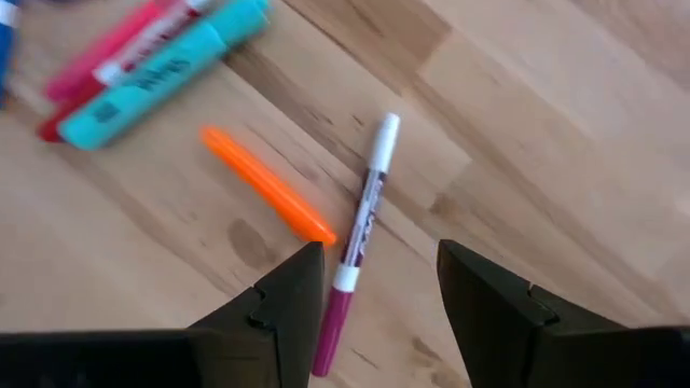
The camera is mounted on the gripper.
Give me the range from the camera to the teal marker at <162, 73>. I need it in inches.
It's about 6.8 in away.
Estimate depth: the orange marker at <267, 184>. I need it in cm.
It's 17.9 cm away.
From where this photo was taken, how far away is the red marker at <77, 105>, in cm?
18.5 cm or so.
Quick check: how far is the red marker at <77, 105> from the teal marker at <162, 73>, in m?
Approximately 0.056 m.
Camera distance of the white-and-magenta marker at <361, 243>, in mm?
The white-and-magenta marker at <361, 243> sits about 175 mm away.
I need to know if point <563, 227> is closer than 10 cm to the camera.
No
